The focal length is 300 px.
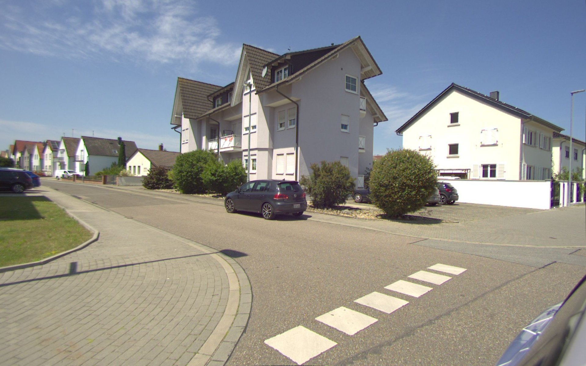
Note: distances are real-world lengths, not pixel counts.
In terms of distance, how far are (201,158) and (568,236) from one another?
69.2ft

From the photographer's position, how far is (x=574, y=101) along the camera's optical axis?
2180cm

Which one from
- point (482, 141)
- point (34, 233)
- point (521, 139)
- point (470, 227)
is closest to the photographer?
point (34, 233)

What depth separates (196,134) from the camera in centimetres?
2881

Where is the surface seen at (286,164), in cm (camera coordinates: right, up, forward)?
(-18, 93, 1997)

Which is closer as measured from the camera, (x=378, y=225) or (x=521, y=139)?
(x=378, y=225)

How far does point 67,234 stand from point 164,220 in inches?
133

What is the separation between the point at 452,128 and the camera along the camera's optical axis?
28.3m

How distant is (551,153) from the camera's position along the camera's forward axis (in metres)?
28.5

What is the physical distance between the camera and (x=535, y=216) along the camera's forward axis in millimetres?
14411

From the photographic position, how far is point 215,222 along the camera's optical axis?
10.2 m

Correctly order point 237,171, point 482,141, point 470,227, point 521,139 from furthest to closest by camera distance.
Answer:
point 482,141 > point 521,139 > point 237,171 > point 470,227

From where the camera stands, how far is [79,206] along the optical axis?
1342 centimetres

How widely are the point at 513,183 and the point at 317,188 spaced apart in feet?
50.0

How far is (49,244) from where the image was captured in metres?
6.42

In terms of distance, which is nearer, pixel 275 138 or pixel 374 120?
pixel 275 138

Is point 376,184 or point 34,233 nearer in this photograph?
point 34,233

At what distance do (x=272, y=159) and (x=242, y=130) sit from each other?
355cm

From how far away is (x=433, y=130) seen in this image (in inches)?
1168

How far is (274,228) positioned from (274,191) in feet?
7.59

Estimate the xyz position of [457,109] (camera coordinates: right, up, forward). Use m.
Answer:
(15.47, 6.25, 27.90)

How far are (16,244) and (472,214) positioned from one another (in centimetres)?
1611

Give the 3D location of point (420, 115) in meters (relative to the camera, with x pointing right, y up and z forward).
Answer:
(13.33, 6.30, 30.84)
